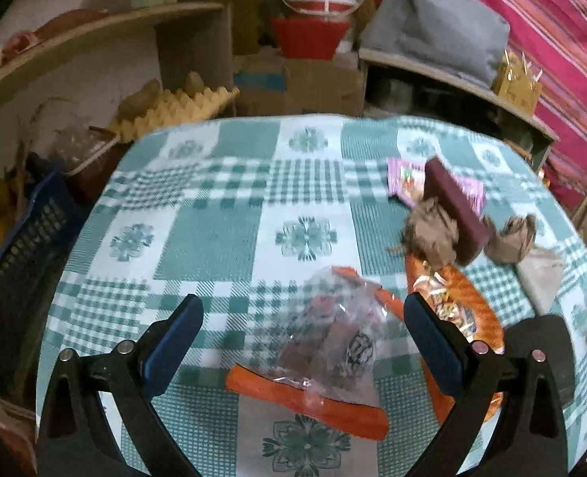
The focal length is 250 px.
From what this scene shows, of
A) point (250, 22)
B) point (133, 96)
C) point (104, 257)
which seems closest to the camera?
point (104, 257)

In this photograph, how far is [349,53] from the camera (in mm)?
580

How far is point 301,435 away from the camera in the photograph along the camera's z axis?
0.10 m

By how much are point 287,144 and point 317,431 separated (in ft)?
0.93

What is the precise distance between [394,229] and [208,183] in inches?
7.26

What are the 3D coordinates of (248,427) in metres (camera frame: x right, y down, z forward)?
(-0.026, 0.107, 0.107)

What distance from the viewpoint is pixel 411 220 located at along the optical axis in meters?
0.16

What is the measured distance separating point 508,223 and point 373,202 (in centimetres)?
13.6

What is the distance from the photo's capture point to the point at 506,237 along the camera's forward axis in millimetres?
147

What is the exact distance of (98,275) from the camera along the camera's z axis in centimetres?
16.3

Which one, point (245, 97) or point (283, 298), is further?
point (245, 97)

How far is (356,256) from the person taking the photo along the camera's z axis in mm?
184

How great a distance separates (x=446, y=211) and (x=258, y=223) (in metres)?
0.15

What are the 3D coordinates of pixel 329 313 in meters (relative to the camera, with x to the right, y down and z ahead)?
(0.023, 0.049, 0.154)

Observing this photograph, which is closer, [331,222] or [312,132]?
[331,222]

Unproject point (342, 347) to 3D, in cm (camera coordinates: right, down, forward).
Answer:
(3.0, 6.7, 13.9)

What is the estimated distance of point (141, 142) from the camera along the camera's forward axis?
0.29m

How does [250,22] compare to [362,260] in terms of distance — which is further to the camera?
[250,22]

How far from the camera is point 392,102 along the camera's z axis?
67.8 centimetres

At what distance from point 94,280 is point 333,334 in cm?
19.9

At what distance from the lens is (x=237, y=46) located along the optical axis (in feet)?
1.79

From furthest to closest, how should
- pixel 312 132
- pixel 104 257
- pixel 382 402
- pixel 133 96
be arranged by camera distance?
pixel 133 96, pixel 312 132, pixel 104 257, pixel 382 402

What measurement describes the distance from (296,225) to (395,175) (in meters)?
0.12
